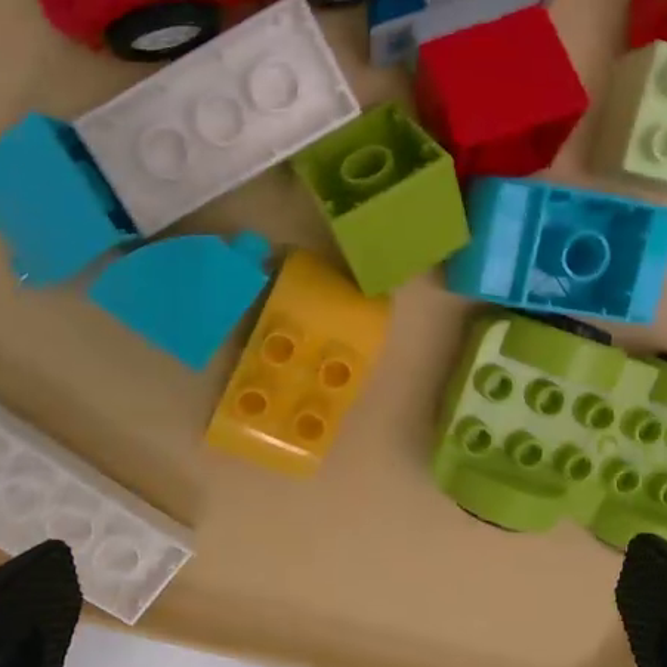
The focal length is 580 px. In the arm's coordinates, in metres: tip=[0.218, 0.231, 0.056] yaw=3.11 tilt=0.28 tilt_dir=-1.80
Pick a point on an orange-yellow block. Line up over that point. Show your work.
Orange-yellow block: pixel (314, 346)
Spot straight below the gripper: (337, 445)
Error right in the image ≈ -0.006 m
Error up in the image ≈ 0.027 m
Image right, in the arm's axes = (cos(yaw), sin(yaw)) = (cos(3.11), sin(3.11)) = (-1.000, 0.032)
Image up, in the arm's axes = (-sin(yaw), cos(yaw)) = (-0.032, -1.000)
Move = error right × image right + error up × image up = -0.006 × (-1.000, 0.032) + 0.027 × (-0.032, -1.000) = (0.005, -0.027) m
Goal = tip + move = (0.218, 0.231) + (0.005, -0.027) = (0.223, 0.204) m
Distance to move = √(0.005² + (-0.027)²) = 0.027 m
Lined up to begin with (within 0.02 m)? 0.027 ≥ 0.02, so no
